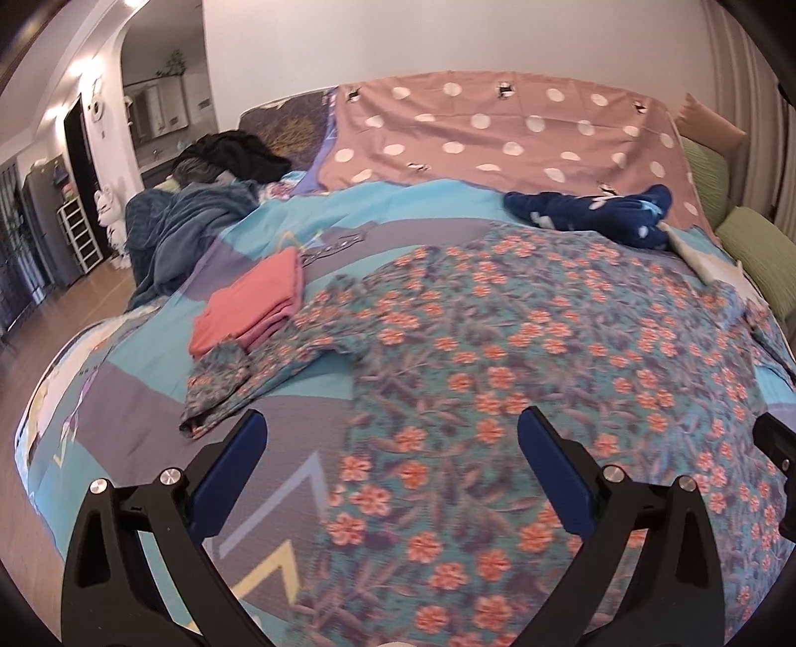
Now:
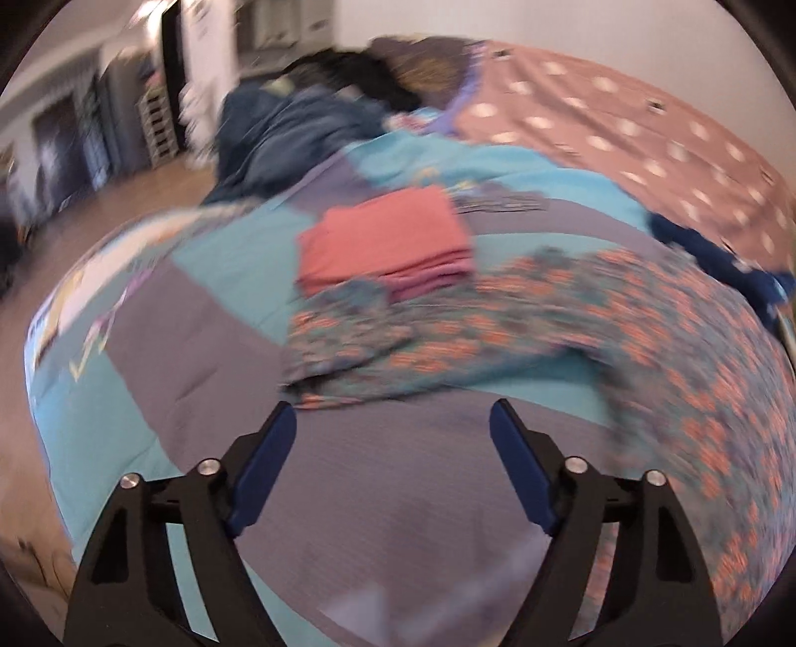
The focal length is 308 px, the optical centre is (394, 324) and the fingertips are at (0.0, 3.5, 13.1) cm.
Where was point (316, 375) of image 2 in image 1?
[196, 414]
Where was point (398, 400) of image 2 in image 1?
[233, 416]
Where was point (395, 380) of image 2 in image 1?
[233, 405]
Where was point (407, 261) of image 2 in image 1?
[252, 320]
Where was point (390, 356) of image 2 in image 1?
[237, 391]
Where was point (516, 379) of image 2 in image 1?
[290, 383]
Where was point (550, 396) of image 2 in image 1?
[312, 388]
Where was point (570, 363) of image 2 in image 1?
[331, 361]
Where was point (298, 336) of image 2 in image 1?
[189, 393]
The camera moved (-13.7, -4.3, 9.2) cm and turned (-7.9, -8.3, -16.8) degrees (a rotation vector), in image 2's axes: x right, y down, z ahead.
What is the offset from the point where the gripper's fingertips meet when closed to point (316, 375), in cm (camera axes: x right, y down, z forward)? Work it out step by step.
Match in image 1: (196, 414)
Lens distortion: too large to triangulate
Depth by eye ≈ 24.6 cm
Right of the camera ≈ -6.5 cm
Down from the camera ≈ 4.2 cm
Offset = (right, down, depth) − fingertips = (-6.5, 4.2, 24.6) − (0.0, 3.5, 13.1) = (-6.5, 0.7, 11.5) cm
Between the fingers? no
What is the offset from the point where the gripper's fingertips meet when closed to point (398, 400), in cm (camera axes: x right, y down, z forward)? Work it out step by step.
Match in image 1: (233, 416)
Lens distortion: too large to triangulate
Depth by eye ≈ 20.6 cm
Right of the camera = (x − centre x) × depth ÷ focal length = (398 − 394) × 20.6 ÷ 308 = 0.3 cm
Down from the camera = (y − centre y) × depth ÷ focal length = (400 − 324) × 20.6 ÷ 308 = 5.1 cm
Offset = (right, down, depth) − fingertips = (0.3, 5.1, 20.6) − (0.0, 3.5, 13.1) = (0.3, 1.6, 7.5) cm
Between the fingers? no
